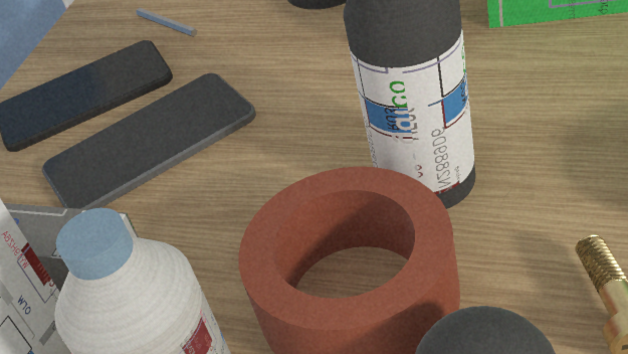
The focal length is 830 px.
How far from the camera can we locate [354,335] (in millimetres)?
402

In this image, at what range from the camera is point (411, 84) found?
17.41 inches

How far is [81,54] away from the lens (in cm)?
72.7

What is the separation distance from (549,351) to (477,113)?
233 mm

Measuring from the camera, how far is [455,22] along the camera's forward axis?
43.4 centimetres

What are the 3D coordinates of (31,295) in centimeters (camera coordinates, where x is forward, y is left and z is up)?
(43.0, 14.8, -6.2)

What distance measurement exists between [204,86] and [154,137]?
6.2cm

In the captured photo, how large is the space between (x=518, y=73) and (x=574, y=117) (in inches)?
2.34

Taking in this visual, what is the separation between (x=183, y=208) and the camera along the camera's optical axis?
21.86 inches

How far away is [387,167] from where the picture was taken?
494mm

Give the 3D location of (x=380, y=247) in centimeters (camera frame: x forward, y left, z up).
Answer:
(49.6, -3.9, -4.2)

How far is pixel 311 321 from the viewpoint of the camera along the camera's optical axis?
40.6 centimetres

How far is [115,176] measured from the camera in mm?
581

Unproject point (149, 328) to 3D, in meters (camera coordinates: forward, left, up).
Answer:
(0.356, 0.071, -0.065)

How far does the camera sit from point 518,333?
36.2 cm
